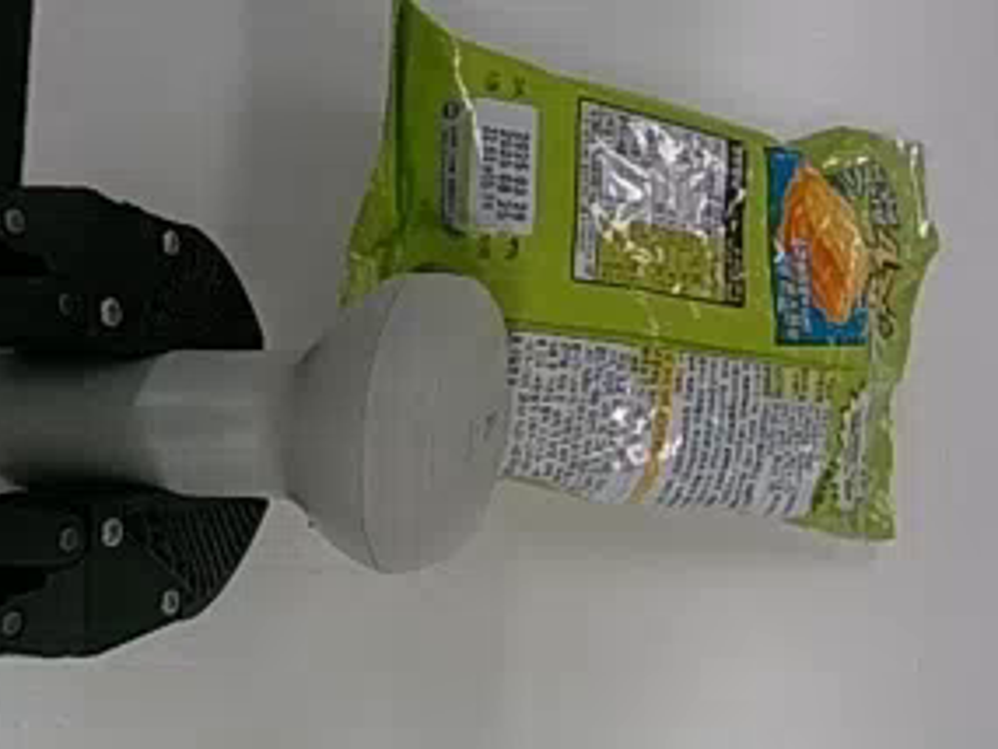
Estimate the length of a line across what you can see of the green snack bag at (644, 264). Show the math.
Actual span ≈ 13.1 cm
Edge pixels: (600, 497), (675, 108)
Span in the image = √((675 - 600)² + (497 - 108)²) = 396 px
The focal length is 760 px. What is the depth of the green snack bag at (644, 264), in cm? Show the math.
Depth = focal length · actual span / span in the image = 760 · 13.1 / 396 = 25.1 cm
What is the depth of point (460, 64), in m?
0.227
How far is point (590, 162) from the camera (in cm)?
23.7
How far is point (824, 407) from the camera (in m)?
0.277
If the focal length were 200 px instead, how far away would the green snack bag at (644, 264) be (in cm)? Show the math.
Depth = focal length · actual span / span in the image = 200 · 13.1 / 396 = 6.6 cm
